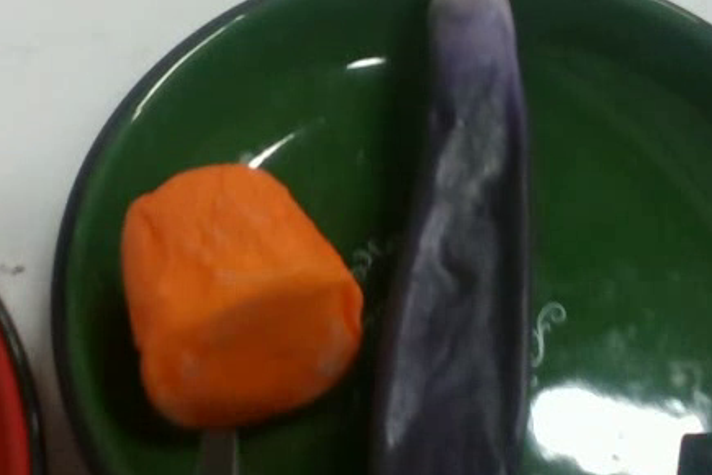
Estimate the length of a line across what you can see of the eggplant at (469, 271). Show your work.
True size ≈ 3.2 cm
Edges: (397, 267), (528, 275)
Apparent size = √((528 − 397)² + (275 − 267)²) = 131 px
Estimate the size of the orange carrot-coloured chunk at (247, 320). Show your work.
True size ≈ 6.6 cm
Edges: (215, 166), (268, 416)
Apparent size = √((268 − 215)² + (416 − 166)²) = 256 px
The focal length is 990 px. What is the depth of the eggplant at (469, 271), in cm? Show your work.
Distance from the camera = focal length × true size ÷ apparent size = 990 × 3.2 ÷ 131 = 24.2 cm
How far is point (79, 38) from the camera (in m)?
0.341
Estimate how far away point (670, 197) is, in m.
0.303
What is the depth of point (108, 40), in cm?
34.0
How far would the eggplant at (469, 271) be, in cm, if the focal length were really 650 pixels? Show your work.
Distance from the camera = focal length × true size ÷ apparent size = 650 × 3.2 ÷ 131 = 15.9 cm
